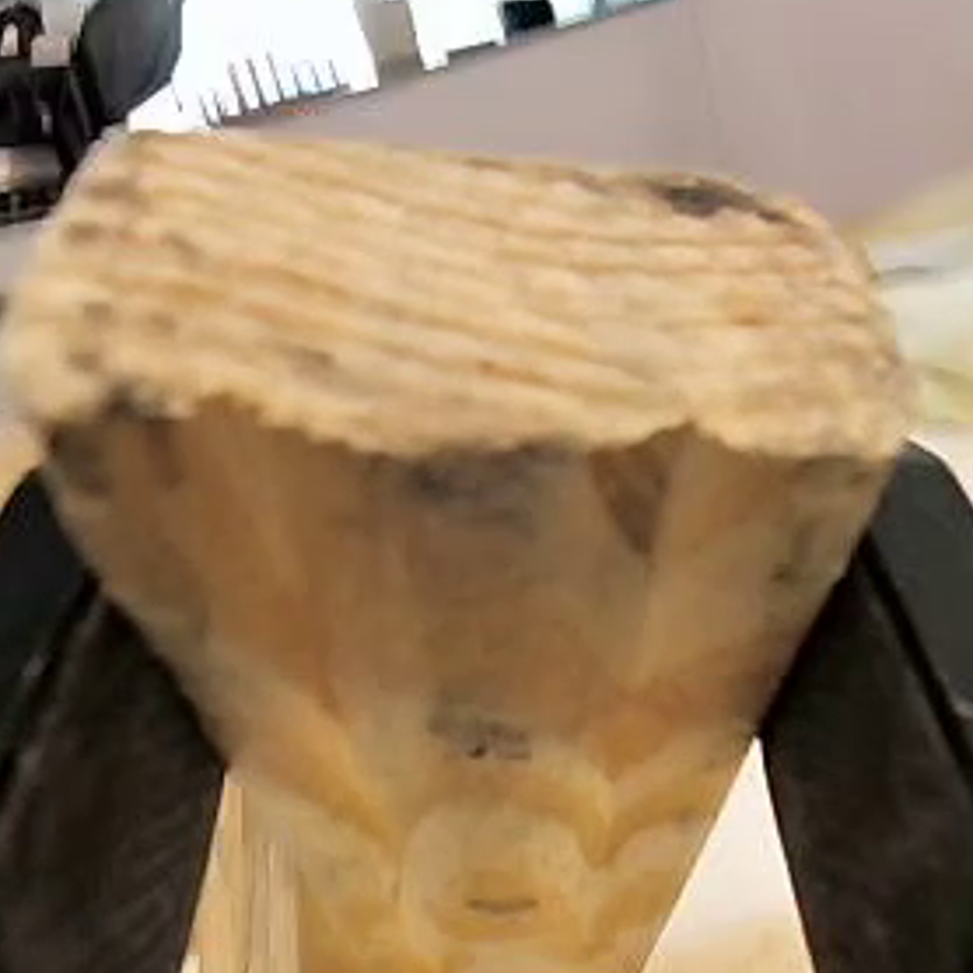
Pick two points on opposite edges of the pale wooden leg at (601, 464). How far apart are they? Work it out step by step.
Physical size: about 5.0 cm
Edge pixels: (182, 684), (886, 316)
Size in pixels = sqrt((886 - 182)^2 + (684 - 316)^2) = 794 px
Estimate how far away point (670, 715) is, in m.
0.07
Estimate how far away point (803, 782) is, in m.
0.07
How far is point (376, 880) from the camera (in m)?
0.09
